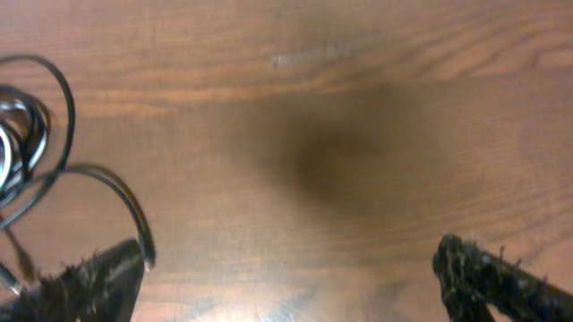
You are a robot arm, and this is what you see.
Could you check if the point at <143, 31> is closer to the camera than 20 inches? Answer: Yes.
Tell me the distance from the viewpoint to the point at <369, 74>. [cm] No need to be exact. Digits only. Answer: 29
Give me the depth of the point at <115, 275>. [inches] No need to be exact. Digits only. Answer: 3
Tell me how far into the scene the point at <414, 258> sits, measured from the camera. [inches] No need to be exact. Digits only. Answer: 10
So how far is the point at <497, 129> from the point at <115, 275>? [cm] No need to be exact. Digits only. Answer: 32
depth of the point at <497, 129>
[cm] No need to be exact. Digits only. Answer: 27
